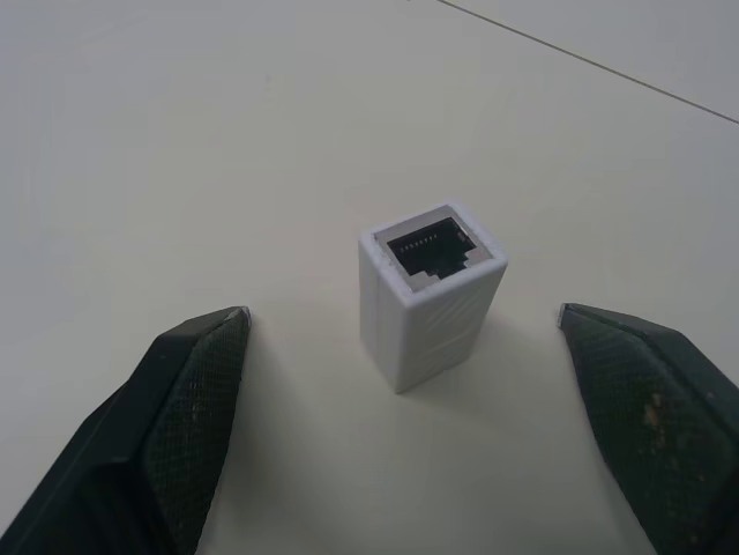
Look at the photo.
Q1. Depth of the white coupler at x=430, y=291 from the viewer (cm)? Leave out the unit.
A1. 7.2

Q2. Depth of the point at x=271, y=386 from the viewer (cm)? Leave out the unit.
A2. 9.4

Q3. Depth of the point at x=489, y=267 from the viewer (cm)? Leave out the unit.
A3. 7.5

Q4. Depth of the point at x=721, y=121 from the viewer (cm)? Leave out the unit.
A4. 14.9

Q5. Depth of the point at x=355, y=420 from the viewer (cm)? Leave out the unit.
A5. 9.1

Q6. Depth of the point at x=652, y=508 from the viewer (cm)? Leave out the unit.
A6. 6.7

